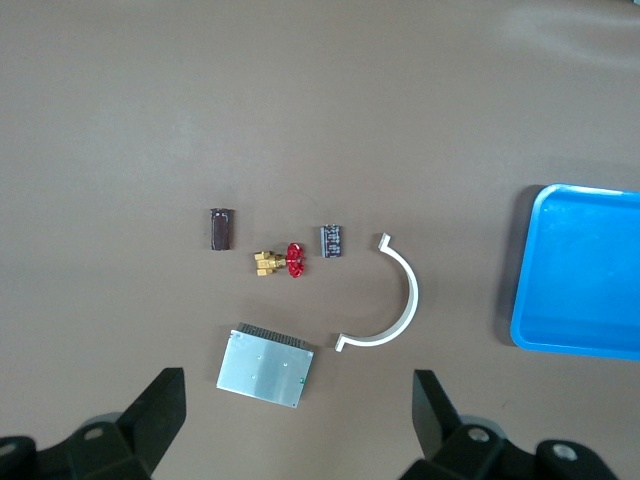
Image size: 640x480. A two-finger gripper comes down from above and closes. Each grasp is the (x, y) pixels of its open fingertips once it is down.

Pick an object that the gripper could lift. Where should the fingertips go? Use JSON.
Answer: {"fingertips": [[315, 241], [345, 239]]}

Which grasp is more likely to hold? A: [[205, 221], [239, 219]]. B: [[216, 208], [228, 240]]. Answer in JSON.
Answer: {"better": "A", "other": "finger_hits_object"}

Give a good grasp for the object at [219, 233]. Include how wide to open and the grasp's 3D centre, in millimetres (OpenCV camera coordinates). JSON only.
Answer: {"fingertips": [[208, 228], [236, 229]], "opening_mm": 44, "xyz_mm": [-154, -23, 595]}

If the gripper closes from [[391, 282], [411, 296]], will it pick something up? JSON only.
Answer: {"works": false, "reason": "finger_hits_object"}

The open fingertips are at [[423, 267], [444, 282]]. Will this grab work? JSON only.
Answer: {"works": false, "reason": "misses"}

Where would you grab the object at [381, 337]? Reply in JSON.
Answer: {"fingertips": [[395, 304], [416, 318]]}

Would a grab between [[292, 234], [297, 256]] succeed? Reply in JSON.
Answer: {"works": false, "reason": "finger_hits_object"}

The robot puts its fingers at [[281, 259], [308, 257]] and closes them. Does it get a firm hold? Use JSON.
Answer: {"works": true}

